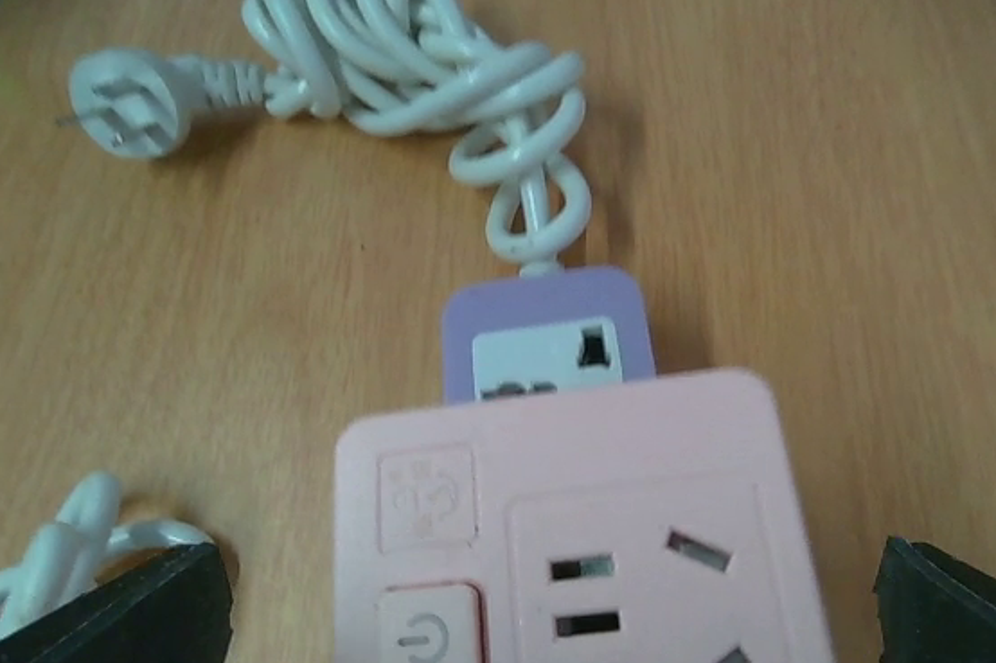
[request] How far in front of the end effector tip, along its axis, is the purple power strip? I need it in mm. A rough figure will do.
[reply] 85 mm
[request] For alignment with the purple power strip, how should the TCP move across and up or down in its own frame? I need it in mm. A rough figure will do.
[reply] 10 mm to the right / 7 mm up
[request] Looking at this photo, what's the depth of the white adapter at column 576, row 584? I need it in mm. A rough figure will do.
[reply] 84 mm
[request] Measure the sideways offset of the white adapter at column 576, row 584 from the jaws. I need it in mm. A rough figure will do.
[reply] 3 mm to the right
